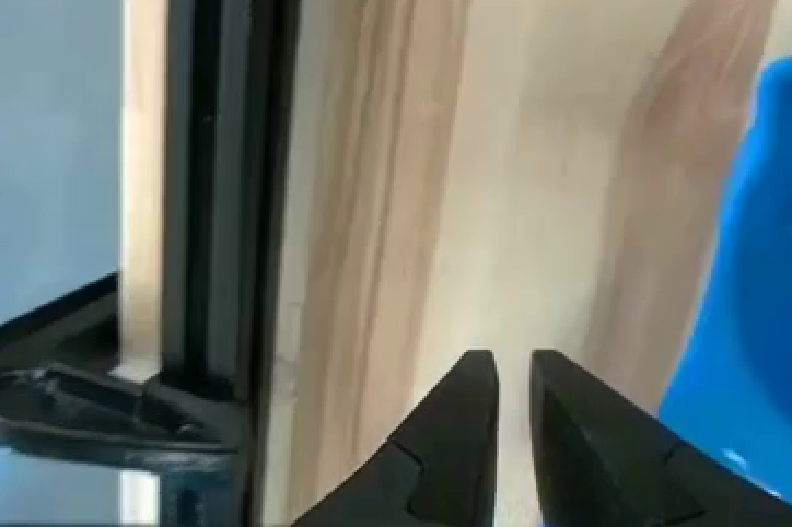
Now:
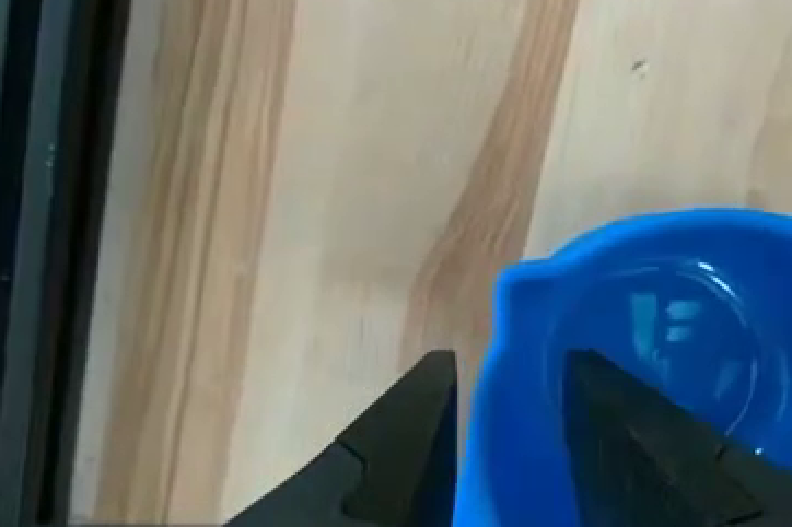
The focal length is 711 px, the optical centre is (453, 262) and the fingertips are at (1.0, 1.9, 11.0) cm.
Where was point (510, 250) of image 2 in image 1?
[743, 71]
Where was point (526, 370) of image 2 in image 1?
[781, 197]
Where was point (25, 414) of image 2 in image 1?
[234, 260]
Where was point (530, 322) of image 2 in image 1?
out of view
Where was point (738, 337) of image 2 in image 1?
out of view
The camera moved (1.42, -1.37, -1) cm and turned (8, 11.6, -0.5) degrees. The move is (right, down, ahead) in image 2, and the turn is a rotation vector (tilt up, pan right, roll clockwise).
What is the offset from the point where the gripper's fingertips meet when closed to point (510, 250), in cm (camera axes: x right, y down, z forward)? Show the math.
In image 1: (743, 71)
Lens distortion: small
With the camera's turn undone = (743, 71) rotated by (-8, -11.6, 0.5) degrees = (582, 184)
Shift in x = 582 − 510 = 72 px
Pixels from centre = 582 − 453 = 129 px
Depth = (focal length × move right − pixels from centre × move ahead) ÷ shift = (711 × 1.42 − 129 × (-1)) ÷ 72 = (1009.62 − (-129)) ÷ 72 = 1138.62 ÷ 72 = 15.8 cm
Right of the camera = (x − centre x) × depth ÷ focal length = (510 − 453) × 15.8 ÷ 711 = 1.3 cm
Down from the camera = (y − centre y) × depth ÷ focal length = (250 − 262) × 15.8 ÷ 711 = -0.3 cm
Offset = (right, down, depth) − fingertips = (1.3, -0.3, 15.8) − (1.0, 1.9, 11.0) = (0.3, -2.2, 4.8) cm
Between the fingers? no
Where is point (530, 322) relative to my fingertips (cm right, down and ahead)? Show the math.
In image 1: out of view, so can't triangulate
Depth ≈ 11.4 cm
Right of the camera = (x − centre x) × depth ÷ focal length = (530 − 453) × 11.4 ÷ 711 = 1.2 cm
Down from the camera = (y − centre y) × depth ÷ focal length = (322 − 262) × 11.4 ÷ 711 = 1.0 cm
Offset = (right, down, depth) − fingertips = (1.2, 1.0, 11.4) − (1.0, 1.9, 11.0) = (0.2, -0.9, 0.4) cm
Between the fingers? maybe
